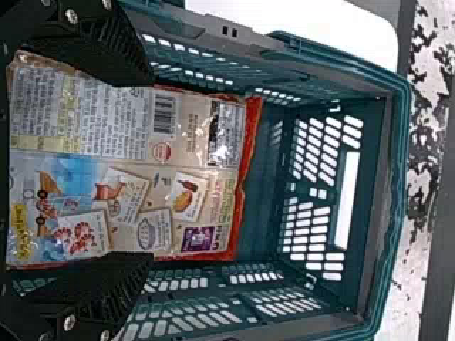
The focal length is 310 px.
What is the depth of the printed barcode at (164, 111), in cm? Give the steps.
Physical size: about 2.9 cm
Edges: (164, 97), (164, 132)
Apparent size = 132 - 97 = 35 px
Distance from the camera = focal length * physical size / apparent size = 310 * 2.9 / 35 = 25.7 cm
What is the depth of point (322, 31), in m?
0.380
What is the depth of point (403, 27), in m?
1.530
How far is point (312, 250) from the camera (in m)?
0.306
